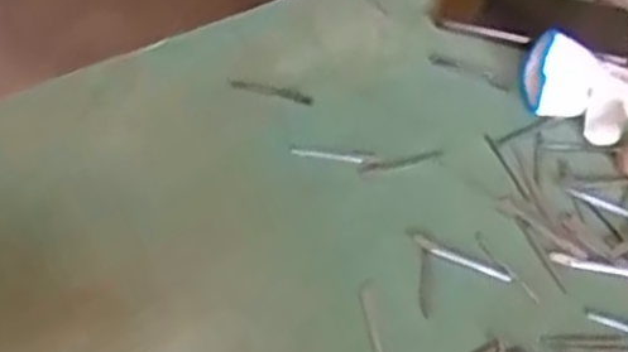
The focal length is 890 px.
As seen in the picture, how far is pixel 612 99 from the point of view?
0.691 metres

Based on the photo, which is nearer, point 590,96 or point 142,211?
point 142,211

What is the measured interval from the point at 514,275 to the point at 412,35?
0.807 feet

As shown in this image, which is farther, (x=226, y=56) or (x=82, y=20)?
(x=82, y=20)

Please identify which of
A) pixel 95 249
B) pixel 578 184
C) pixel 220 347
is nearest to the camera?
pixel 220 347

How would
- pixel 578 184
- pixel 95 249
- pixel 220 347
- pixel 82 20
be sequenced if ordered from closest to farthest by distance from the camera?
1. pixel 220 347
2. pixel 95 249
3. pixel 578 184
4. pixel 82 20

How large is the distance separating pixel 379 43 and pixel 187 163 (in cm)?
20.7

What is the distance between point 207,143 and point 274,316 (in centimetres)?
15.1

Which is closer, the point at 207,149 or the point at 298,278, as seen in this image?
the point at 298,278

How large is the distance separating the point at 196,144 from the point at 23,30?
4.121 ft

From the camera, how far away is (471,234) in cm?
60.8

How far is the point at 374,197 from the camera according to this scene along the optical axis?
0.618 m

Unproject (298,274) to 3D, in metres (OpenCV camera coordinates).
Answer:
(-0.010, 0.063, 0.569)

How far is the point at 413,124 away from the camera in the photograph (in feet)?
2.187

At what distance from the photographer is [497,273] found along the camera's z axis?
58.8 centimetres

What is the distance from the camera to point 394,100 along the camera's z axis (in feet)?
2.248

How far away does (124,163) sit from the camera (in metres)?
0.614

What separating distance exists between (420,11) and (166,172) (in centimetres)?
28.4

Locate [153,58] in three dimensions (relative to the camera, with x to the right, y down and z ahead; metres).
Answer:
(-0.126, -0.092, 0.692)

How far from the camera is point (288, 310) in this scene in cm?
54.6

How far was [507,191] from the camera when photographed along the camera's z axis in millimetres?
634

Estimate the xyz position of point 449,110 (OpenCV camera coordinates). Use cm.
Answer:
(10.3, -5.0, 68.0)

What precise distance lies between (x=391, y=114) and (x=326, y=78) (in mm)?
62
